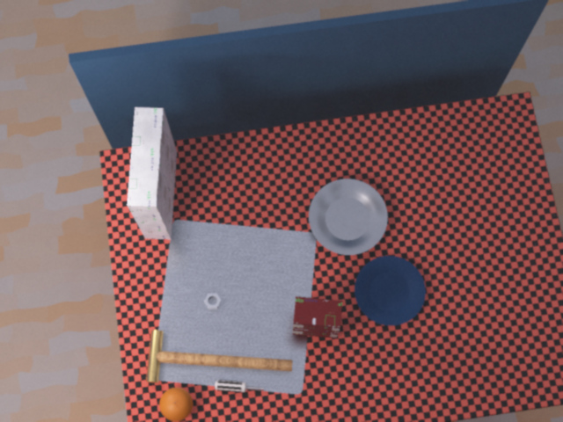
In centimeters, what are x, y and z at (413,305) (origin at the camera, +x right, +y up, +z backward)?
(28.8, -20.6, -219.5)

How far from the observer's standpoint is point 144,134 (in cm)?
201.9

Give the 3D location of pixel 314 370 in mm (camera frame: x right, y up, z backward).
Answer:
(71, -344, -2169)

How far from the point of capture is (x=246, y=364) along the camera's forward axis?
2.148 m

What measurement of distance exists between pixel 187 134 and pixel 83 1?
737 mm

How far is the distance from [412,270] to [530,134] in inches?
16.82

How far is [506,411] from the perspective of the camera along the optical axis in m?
2.146

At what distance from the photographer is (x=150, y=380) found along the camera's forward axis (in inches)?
84.11

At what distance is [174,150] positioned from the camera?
2.253 metres

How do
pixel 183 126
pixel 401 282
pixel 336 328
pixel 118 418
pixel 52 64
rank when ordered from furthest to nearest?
pixel 52 64 → pixel 118 418 → pixel 183 126 → pixel 401 282 → pixel 336 328

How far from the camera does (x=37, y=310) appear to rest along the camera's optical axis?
9.279 feet

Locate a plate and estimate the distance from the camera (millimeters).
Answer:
(390, 290), 2211 millimeters

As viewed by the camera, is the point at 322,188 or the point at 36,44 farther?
the point at 36,44

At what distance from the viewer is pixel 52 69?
9.914ft

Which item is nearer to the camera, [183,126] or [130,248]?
[130,248]

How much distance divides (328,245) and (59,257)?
98.2cm

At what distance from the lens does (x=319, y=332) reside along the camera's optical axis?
2130mm

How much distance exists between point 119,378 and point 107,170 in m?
0.741
